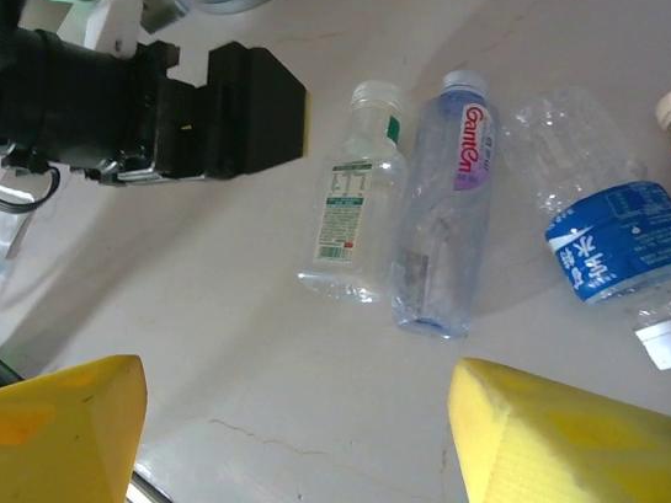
Which way across the photo must the green-and-white label at [349, 186] be dragged so that it reaches the blue label at [622, 233]? Answer right or left.
Right
Where is the white cap at [458, 79] vertically in the frame compared to the green-and-white label at [349, 186], up or down?
Up
Which side is the blue label at [622, 233] on compared to the white cap at [458, 79] in the image, right or left?
Right
